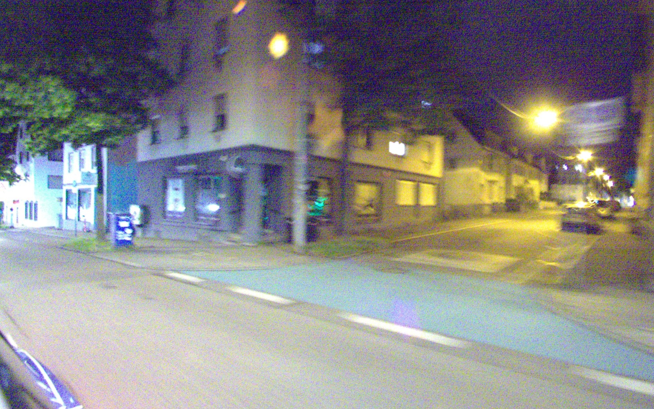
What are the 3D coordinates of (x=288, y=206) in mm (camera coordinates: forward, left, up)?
(14591, 1607, -73)

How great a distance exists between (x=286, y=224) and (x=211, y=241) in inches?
132

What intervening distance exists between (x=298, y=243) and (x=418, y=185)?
1238cm

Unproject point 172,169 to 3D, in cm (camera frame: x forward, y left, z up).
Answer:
(1689, 753, 164)

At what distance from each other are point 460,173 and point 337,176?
26.3m

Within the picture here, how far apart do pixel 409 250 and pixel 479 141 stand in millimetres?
29384

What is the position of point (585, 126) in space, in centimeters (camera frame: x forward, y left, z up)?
(703, -516, 152)

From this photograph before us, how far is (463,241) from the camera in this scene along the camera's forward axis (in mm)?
15006

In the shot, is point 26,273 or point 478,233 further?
point 478,233

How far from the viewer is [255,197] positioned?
13288 millimetres

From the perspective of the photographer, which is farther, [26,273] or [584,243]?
[584,243]

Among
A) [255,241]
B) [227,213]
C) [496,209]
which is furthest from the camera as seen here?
[496,209]

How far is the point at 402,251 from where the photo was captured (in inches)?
491

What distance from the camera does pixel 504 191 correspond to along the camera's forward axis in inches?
1792

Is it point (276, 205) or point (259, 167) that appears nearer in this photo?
point (259, 167)

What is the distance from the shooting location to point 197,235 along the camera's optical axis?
1569 cm

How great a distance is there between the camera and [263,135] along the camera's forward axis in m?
13.5

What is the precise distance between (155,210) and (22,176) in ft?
109

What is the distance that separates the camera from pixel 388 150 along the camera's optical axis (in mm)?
20519

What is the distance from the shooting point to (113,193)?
2364 cm

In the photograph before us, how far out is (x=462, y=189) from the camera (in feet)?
127

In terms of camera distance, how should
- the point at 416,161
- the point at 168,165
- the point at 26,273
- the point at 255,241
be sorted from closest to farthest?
the point at 26,273
the point at 255,241
the point at 168,165
the point at 416,161

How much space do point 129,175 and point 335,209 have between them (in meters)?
16.3
